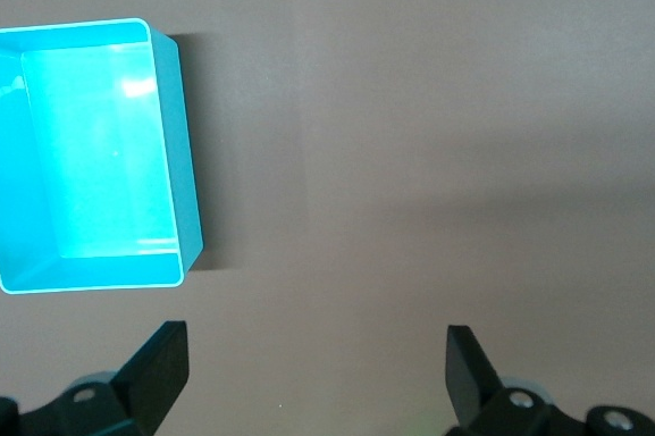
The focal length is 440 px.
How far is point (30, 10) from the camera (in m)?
0.589
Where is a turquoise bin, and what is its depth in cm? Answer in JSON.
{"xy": [87, 184], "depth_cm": 63.3}
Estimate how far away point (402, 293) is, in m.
0.646
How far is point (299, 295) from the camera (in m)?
0.653
